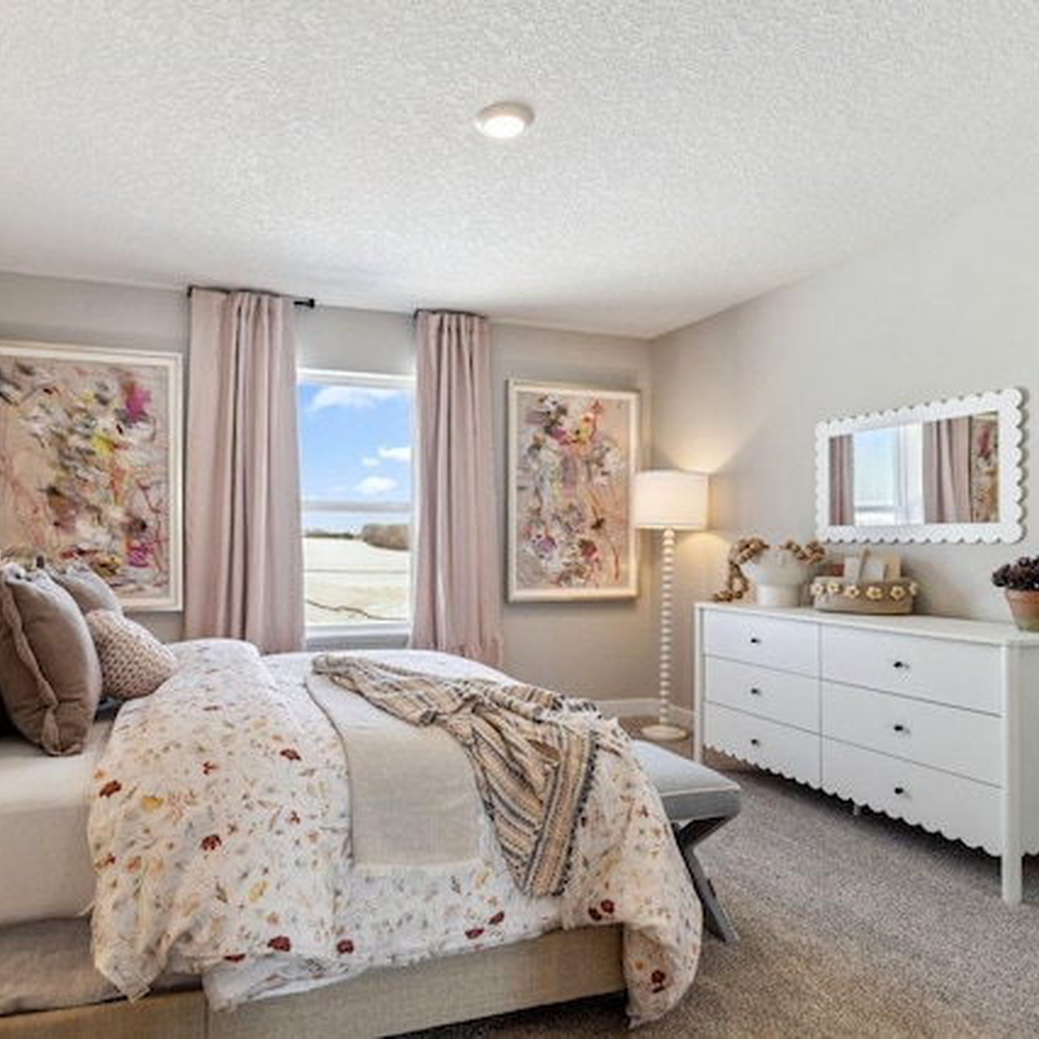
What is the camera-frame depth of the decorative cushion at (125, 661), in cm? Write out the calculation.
Edges: (101, 608), (124, 702)
True size across the view ≈ 27.3 cm
Apparent size = √((124 − 101)² + (702 − 608)²) = 97 px
Focal length ≈ 760 px
Depth = focal length × true size ÷ apparent size = 760 × 27.3 ÷ 97 = 213.9 cm
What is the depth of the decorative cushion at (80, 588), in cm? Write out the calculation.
Edges: (46, 568), (123, 610)
True size across the view ≈ 27.6 cm
Apparent size = √((123 − 46)² + (610 − 568)²) = 88 px
Depth = focal length × true size ÷ apparent size = 760 × 27.6 ÷ 88 = 238.4 cm
